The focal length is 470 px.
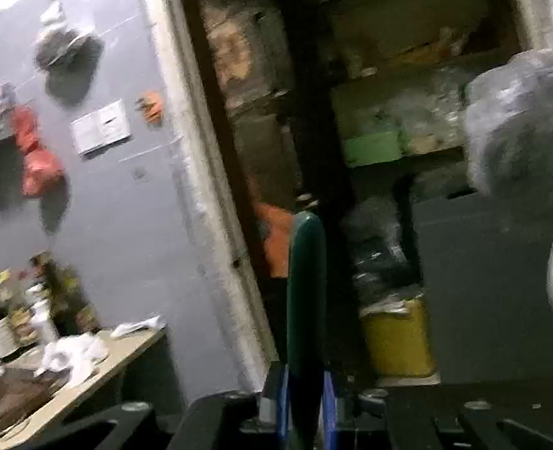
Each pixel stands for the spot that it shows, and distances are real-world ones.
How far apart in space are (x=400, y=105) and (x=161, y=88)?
1.354m

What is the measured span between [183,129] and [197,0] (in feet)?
1.110

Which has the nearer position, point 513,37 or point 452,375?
point 452,375

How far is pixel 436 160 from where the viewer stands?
200.6 centimetres

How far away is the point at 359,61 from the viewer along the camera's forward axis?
203.3 cm

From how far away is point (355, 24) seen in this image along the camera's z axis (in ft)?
6.569

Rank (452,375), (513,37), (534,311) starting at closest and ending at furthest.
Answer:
(534,311), (452,375), (513,37)

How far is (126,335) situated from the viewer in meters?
1.172

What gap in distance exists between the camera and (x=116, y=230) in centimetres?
114.3

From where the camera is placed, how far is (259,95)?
5.828 feet

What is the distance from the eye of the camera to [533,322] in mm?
1125

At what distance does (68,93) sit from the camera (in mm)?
1091

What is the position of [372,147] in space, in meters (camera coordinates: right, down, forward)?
(0.420, -0.344, 2.034)

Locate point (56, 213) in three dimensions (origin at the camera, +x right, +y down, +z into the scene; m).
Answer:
(-0.617, -0.040, 1.226)

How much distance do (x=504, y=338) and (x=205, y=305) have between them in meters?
0.813

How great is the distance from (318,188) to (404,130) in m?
0.567

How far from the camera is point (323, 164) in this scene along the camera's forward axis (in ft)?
6.082

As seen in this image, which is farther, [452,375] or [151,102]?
[452,375]

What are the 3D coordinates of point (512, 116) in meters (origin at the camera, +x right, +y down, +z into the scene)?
(0.303, -0.145, 0.548)

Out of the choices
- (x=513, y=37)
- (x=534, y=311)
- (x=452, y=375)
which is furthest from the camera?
(x=513, y=37)

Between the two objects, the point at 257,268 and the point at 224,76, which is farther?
the point at 224,76

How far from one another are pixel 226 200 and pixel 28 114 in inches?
25.31

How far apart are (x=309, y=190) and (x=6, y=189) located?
3.577ft
